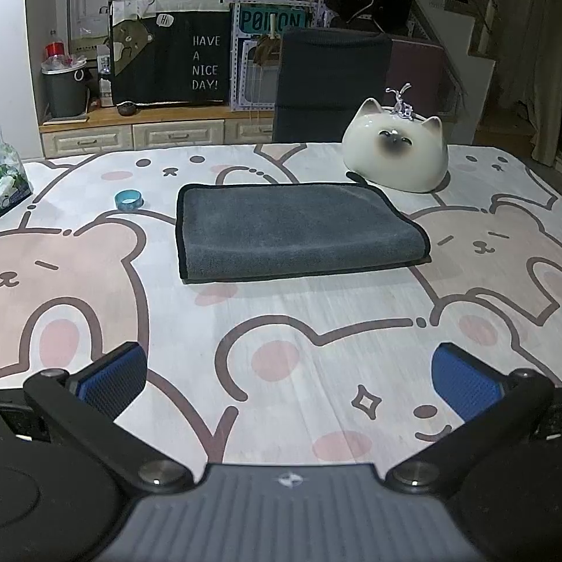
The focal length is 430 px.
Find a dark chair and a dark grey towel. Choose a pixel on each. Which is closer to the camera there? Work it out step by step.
Dark chair: at (331, 84), depth ≈ 133.3 cm
Dark grey towel: at (299, 230), depth ≈ 53.7 cm
Compare the depths: 53.7 < 133.3
Closer to the camera: dark grey towel
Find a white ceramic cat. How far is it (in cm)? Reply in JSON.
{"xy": [396, 162], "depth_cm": 64.1}
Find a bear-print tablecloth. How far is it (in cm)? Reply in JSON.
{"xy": [59, 287], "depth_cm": 43.3}
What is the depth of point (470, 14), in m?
2.08
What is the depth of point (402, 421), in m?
0.35
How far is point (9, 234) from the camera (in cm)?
49.1
